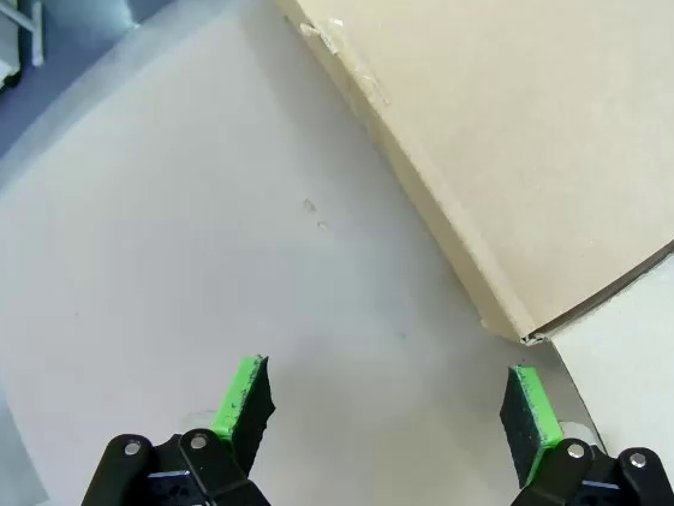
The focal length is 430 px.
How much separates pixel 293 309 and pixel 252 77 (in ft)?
0.52

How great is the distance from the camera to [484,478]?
0.697 feet

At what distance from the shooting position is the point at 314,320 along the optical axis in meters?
0.24

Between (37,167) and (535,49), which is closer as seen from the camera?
(535,49)

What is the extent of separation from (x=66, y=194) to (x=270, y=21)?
0.20m

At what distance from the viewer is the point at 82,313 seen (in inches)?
10.82

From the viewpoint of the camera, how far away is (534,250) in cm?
13.8

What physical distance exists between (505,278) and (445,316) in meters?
0.10

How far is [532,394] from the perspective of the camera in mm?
111

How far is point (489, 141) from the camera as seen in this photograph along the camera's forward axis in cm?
14.8

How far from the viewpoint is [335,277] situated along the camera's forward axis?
0.24 m

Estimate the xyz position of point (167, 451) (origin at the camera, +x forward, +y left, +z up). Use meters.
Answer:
(0.093, 0.042, -0.047)

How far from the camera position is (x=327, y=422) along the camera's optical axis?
23.4cm

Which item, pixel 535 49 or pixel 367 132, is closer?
pixel 535 49

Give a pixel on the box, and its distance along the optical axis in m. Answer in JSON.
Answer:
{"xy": [534, 128], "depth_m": 0.146}

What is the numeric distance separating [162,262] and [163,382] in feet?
0.25

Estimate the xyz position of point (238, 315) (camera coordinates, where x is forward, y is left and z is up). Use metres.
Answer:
(0.252, 0.059, -0.037)

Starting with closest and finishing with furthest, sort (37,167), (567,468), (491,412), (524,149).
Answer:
(567,468) → (524,149) → (491,412) → (37,167)
